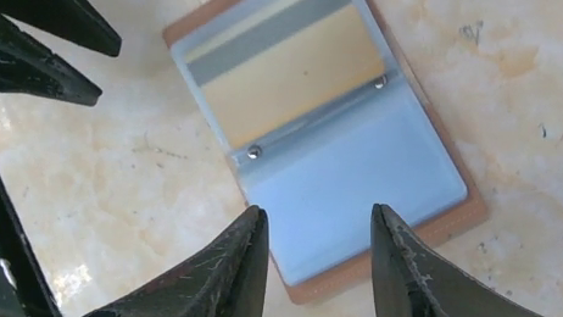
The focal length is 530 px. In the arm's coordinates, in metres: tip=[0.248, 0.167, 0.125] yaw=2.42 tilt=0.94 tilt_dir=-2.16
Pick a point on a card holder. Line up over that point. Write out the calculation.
Card holder: at (327, 128)
Going straight down, the gripper lands at: (359, 201)
Error right in the picture ~ -0.017 m
Error up in the picture ~ 0.034 m
Picture right, in the arm's axes = (cos(yaw), sin(yaw)) = (cos(2.42), sin(2.42)) = (-0.751, 0.661)
Picture up, in the arm's axes = (-sin(yaw), cos(yaw)) = (-0.661, -0.751)
Move = error right * picture right + error up * picture up = -0.017 * (-0.751, 0.661) + 0.034 * (-0.661, -0.751) = (-0.010, -0.037) m
New position = tip + move = (0.248, 0.167) + (-0.010, -0.037) = (0.238, 0.130) m
Length of the move = sqrt((-0.010)**2 + (-0.037)**2) = 0.038 m
Lined up before the move (within 0.02 m)? 0.038 >= 0.02, so no
